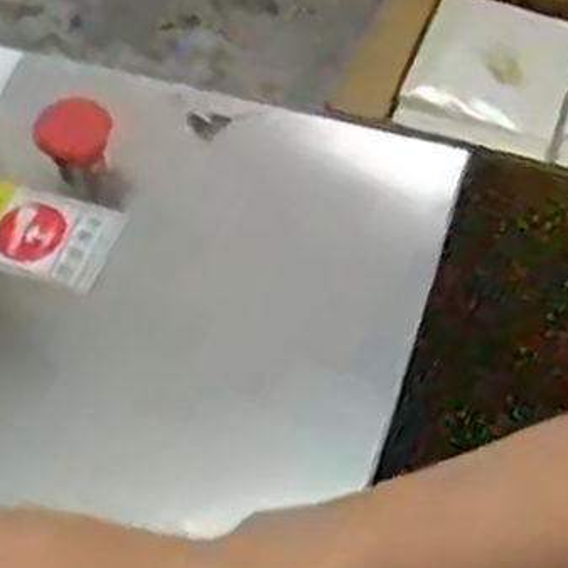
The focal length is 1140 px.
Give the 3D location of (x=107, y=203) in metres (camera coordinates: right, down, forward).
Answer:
(-0.097, -0.045, 0.635)

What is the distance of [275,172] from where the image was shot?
2.109 feet

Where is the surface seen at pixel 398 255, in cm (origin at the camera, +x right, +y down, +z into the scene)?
(6.6, -1.6, 65.4)

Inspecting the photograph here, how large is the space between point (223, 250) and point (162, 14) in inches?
5.97

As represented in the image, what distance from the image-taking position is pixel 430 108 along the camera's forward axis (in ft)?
2.753

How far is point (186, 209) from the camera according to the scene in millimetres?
645

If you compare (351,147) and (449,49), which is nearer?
(351,147)

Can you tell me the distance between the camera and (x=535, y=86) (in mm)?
838

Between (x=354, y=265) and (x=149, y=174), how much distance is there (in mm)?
127

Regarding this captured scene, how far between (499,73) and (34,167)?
0.380 m

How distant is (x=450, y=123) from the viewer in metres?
0.843

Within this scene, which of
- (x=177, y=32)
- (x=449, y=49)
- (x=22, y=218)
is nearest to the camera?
(x=22, y=218)

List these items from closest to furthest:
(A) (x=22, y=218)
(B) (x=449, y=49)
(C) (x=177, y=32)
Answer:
(A) (x=22, y=218), (C) (x=177, y=32), (B) (x=449, y=49)

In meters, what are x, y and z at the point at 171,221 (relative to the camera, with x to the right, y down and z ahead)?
(-0.063, -0.035, 0.646)

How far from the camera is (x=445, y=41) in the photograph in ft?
2.692

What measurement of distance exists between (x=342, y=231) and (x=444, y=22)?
0.817 ft

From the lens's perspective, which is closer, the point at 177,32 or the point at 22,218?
the point at 22,218

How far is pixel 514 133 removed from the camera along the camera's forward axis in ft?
2.758

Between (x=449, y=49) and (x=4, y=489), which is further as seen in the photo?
(x=449, y=49)

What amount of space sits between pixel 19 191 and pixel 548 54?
44.5 cm

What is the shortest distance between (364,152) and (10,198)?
0.192 meters

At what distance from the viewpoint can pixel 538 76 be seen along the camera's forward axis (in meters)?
0.846

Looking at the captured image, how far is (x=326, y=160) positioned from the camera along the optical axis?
0.639m
